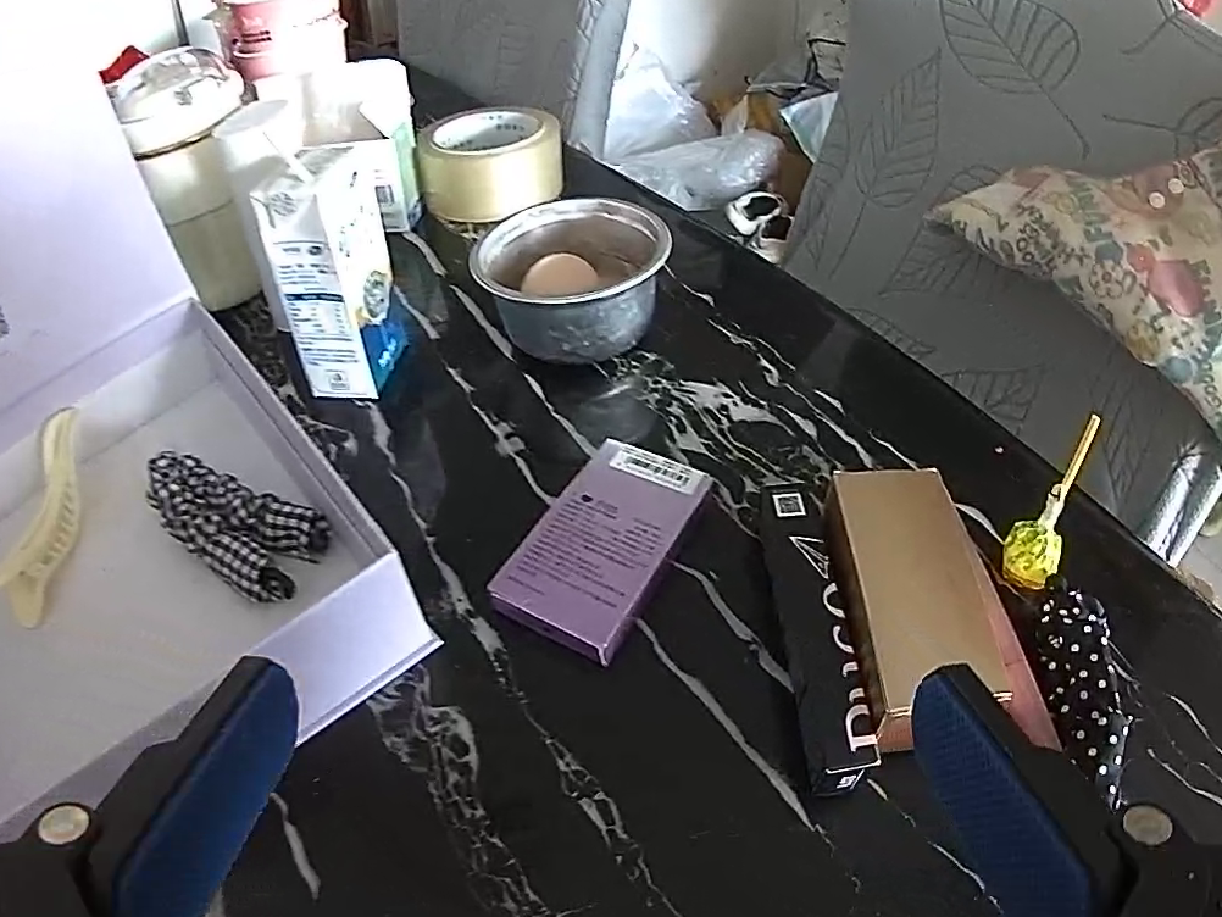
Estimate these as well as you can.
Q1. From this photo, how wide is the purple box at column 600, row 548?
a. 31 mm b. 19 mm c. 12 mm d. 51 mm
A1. d

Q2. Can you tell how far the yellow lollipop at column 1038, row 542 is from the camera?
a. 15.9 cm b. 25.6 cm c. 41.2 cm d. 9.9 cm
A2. b

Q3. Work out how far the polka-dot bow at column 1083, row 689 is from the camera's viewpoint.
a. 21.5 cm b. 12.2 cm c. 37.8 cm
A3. a

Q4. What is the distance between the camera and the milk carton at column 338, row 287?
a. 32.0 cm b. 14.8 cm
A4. a

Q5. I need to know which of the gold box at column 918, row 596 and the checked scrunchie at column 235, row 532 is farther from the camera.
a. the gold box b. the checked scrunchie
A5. b

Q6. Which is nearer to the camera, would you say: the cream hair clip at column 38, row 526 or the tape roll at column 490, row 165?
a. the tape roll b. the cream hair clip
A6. b

